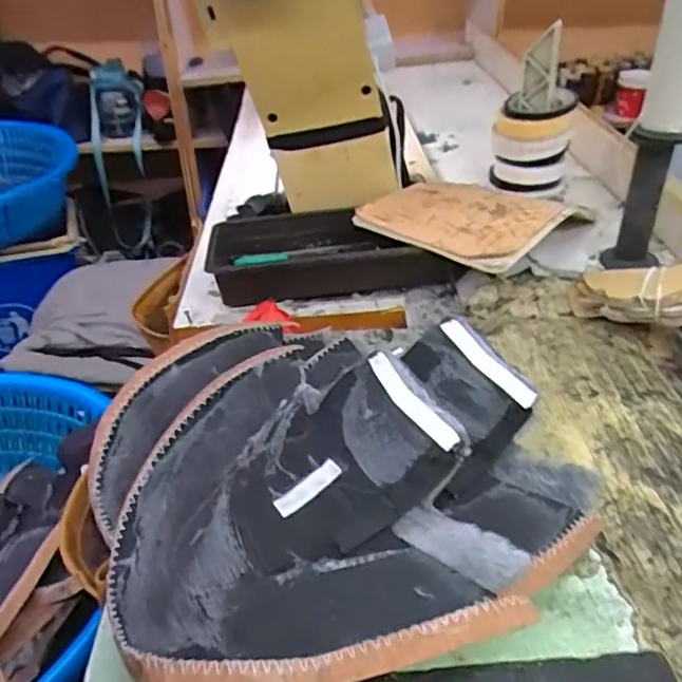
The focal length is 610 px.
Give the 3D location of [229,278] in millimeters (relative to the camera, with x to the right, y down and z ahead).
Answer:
(-116, -65, 630)

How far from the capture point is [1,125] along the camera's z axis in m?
1.734

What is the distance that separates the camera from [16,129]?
172.9cm

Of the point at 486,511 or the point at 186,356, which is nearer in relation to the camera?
the point at 486,511

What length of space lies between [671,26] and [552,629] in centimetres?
49.8

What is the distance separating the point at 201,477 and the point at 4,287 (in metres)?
1.299

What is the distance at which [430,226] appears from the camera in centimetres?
63.8

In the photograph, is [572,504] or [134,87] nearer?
[572,504]

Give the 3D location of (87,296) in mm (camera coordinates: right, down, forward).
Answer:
(-481, -85, 1149)

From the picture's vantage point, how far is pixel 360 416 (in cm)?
38.9

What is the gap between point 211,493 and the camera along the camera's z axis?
379 mm

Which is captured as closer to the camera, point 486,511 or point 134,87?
point 486,511

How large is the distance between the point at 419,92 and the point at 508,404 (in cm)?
100.5

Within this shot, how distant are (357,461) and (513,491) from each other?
0.112m

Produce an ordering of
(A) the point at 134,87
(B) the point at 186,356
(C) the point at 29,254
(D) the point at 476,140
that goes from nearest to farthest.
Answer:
(B) the point at 186,356
(D) the point at 476,140
(C) the point at 29,254
(A) the point at 134,87

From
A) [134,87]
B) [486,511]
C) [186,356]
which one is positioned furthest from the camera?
[134,87]

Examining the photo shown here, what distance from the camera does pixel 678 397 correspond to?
1.671ft

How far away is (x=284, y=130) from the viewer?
669mm

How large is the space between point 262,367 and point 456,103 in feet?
3.193

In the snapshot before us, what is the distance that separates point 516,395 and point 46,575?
0.490 metres

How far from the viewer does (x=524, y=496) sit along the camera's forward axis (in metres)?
0.405

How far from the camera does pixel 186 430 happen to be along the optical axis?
0.410m

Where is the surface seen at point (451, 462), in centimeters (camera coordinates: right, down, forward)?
(6.7, 7.4, 36.6)
